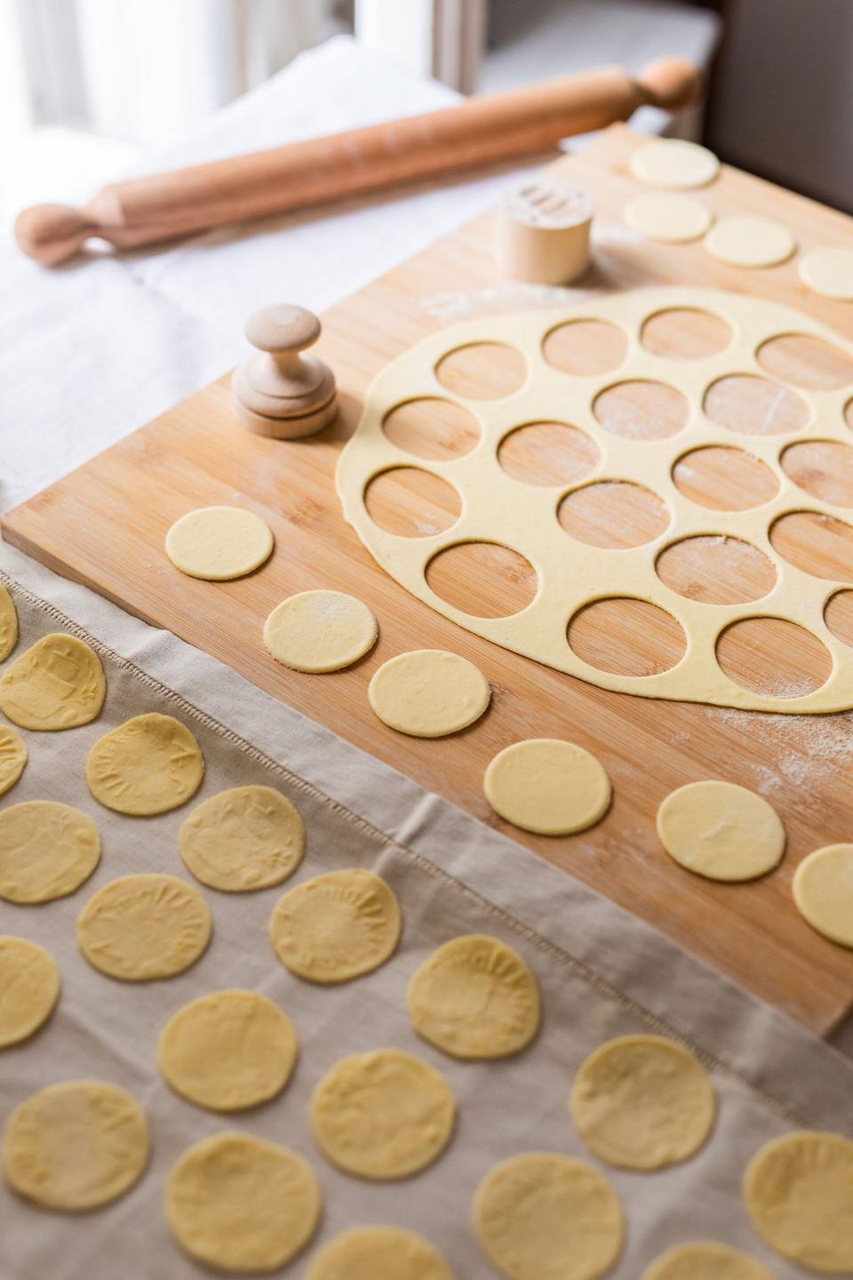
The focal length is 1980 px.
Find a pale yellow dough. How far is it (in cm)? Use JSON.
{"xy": [242, 1202], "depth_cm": 75.5}
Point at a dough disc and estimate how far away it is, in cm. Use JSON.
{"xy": [383, 1114], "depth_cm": 77.8}
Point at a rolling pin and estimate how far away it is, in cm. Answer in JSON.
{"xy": [353, 160], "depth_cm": 123.8}
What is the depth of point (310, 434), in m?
1.04
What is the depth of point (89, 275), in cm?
119.9
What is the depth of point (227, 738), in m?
0.89
